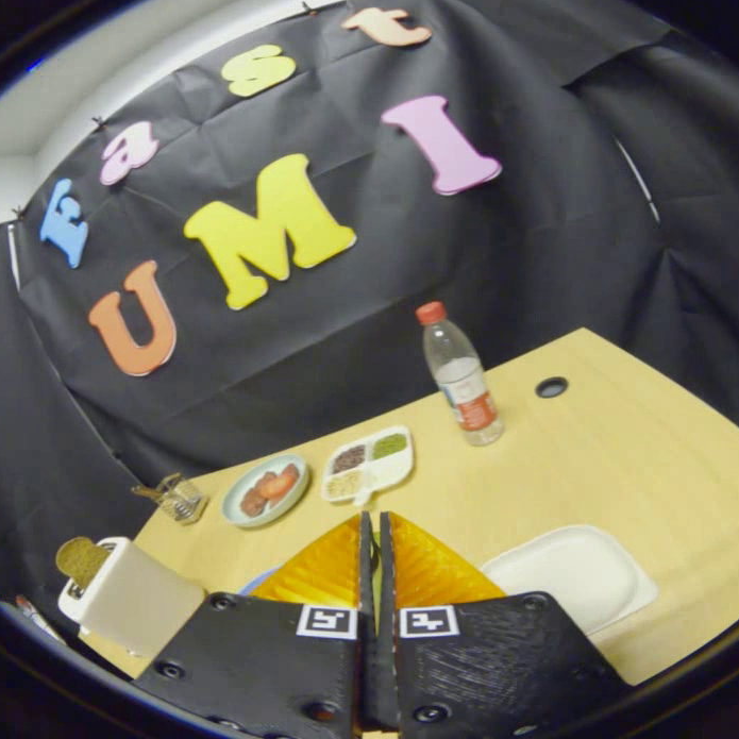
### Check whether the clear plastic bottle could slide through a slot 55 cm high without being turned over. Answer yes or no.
yes

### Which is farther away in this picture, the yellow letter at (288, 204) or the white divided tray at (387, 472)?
the yellow letter

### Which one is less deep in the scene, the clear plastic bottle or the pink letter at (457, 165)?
the clear plastic bottle

